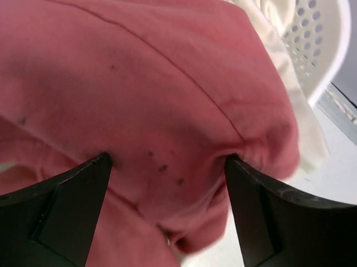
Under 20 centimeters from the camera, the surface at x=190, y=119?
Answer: Yes
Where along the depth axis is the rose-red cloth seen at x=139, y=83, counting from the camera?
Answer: About 13.5 centimeters
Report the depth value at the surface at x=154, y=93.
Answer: About 13.5 centimeters
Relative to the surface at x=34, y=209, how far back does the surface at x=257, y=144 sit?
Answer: About 6.4 centimeters
